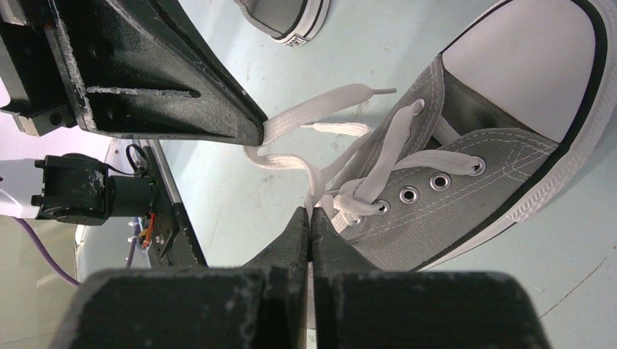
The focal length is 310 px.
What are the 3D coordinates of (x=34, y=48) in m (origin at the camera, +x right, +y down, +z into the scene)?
(-0.116, -0.053, 0.130)

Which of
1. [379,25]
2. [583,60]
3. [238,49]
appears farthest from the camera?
[238,49]

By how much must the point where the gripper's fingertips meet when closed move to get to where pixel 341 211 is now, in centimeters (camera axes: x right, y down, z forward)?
(1.7, 0.2, 2.0)

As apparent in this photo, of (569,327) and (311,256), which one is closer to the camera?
(311,256)

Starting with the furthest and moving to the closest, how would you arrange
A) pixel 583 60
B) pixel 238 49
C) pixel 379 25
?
pixel 238 49
pixel 379 25
pixel 583 60

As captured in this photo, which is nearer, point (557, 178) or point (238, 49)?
point (557, 178)

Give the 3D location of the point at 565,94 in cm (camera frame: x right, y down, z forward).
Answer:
(10.5, -3.3, 12.8)

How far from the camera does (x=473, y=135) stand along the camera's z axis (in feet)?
0.47

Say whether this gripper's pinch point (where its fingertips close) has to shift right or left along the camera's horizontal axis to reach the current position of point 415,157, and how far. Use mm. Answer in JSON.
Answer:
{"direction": "right", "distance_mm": 52}

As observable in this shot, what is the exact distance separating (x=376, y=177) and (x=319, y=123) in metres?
0.12

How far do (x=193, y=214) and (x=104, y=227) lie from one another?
1.396 feet

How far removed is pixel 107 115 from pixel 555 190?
0.21 m

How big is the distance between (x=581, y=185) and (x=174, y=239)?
44.6cm

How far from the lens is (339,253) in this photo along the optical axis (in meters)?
0.09

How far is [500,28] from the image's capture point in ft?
0.47

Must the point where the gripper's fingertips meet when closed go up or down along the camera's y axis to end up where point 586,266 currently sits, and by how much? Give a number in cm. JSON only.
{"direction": "down", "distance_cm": 2.5}

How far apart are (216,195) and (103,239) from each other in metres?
0.48

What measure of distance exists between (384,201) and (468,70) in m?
0.08

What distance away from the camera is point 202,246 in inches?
15.54

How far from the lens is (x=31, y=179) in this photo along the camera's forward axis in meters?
0.37

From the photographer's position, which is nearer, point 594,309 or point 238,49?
point 594,309

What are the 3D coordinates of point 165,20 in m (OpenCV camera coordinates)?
(-0.065, -0.069, 0.138)

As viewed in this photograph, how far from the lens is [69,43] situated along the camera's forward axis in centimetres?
12.6

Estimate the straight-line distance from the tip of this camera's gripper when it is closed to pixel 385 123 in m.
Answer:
0.07

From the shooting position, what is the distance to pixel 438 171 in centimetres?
15.1

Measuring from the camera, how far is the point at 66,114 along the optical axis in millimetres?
144

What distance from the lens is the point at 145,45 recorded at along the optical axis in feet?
0.44
